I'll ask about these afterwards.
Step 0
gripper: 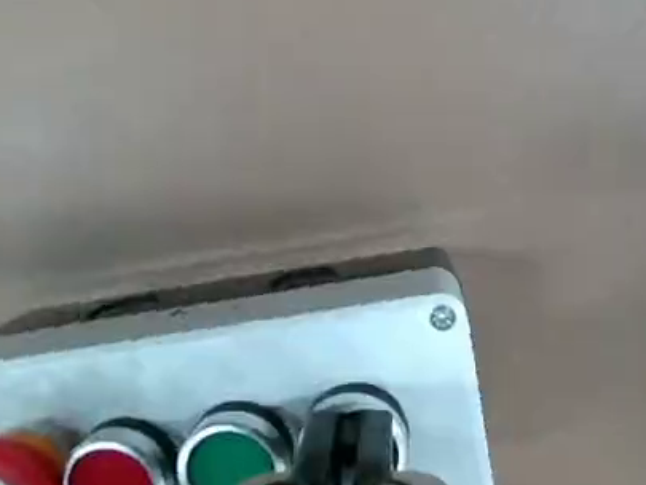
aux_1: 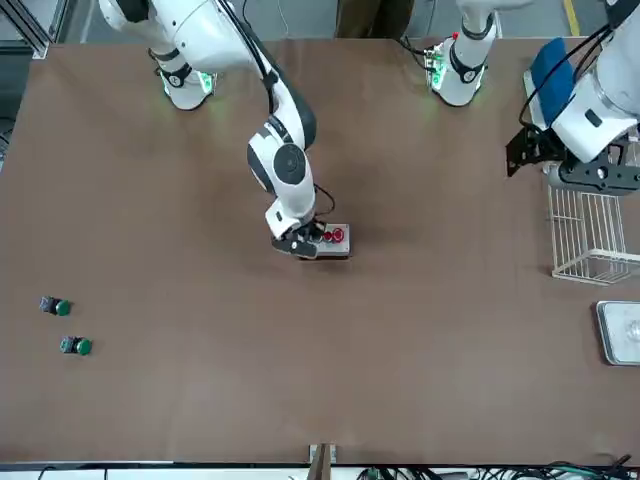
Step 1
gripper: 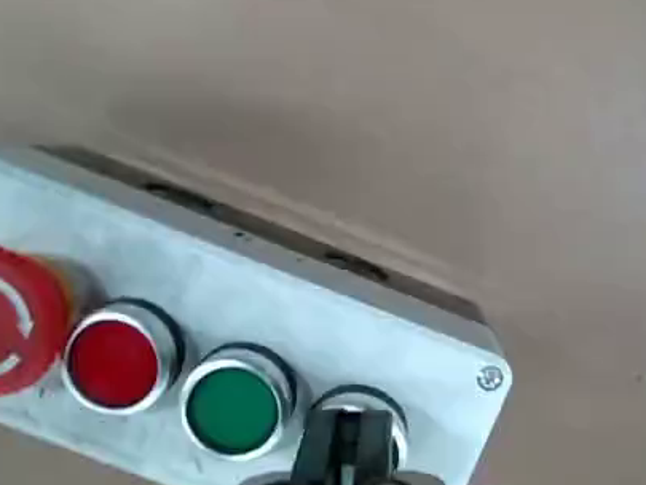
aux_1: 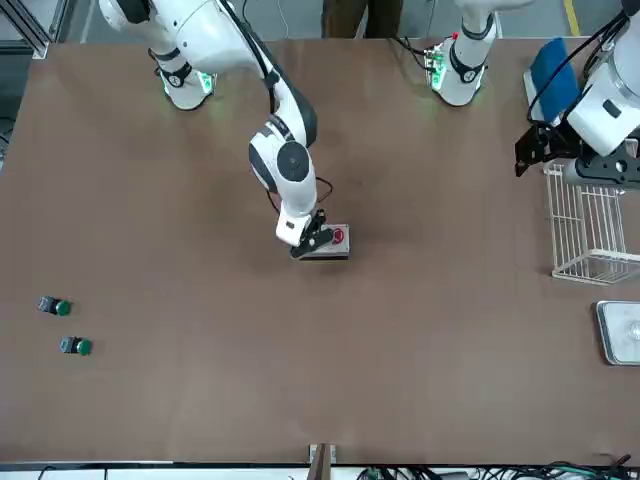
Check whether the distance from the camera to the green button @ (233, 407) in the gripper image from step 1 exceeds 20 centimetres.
no
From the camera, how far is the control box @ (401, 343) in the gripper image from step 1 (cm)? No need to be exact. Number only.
17
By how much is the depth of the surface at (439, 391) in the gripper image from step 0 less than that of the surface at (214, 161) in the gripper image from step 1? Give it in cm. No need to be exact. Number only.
7
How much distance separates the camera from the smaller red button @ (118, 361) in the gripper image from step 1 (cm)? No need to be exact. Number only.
16
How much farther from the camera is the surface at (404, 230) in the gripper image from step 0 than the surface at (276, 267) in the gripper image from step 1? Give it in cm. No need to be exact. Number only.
6
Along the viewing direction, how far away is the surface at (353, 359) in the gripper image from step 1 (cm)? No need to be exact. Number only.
17
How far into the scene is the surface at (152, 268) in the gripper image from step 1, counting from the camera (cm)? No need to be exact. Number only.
17
